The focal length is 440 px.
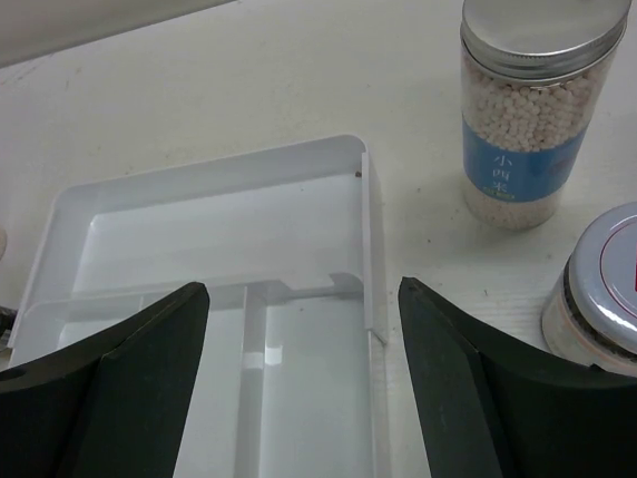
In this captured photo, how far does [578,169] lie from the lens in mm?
283

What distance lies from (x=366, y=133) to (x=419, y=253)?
11.2 cm

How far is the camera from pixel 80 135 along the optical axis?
46.1cm

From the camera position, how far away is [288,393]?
10.91 inches

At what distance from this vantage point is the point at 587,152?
0.938ft

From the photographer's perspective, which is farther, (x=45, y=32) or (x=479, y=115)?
(x=45, y=32)

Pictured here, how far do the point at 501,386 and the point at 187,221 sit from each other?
32.9 cm

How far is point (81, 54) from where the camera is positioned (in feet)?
1.735

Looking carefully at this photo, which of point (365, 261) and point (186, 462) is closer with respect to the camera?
point (365, 261)

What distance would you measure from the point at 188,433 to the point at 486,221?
0.239 metres

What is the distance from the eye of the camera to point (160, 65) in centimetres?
46.8

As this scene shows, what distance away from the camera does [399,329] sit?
27.6 cm

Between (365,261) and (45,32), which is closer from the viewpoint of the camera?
(365,261)

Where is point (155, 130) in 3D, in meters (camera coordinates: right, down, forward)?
(-0.160, -0.106, 0.426)

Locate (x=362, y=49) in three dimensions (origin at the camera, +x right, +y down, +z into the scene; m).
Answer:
(0.039, -0.168, 0.386)

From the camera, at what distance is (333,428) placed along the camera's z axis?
261mm

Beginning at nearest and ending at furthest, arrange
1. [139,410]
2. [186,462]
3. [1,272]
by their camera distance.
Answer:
1. [139,410]
2. [186,462]
3. [1,272]

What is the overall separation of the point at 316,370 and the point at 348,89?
9.14 inches

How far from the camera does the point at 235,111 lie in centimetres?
40.2

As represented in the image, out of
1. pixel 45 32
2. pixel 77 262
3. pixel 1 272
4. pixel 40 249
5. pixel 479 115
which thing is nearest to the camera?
pixel 479 115

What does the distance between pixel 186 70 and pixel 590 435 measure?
1.568 ft

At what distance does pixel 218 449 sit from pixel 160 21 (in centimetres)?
47.4

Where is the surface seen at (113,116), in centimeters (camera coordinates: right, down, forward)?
(-21.7, -12.9, 45.7)
